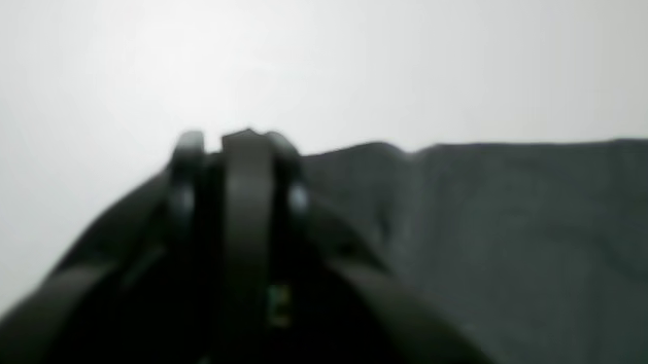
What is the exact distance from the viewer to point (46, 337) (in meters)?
0.063

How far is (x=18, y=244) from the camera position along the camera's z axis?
5.70 inches

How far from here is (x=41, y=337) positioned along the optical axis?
63mm

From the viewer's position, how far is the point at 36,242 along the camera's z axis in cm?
14.7
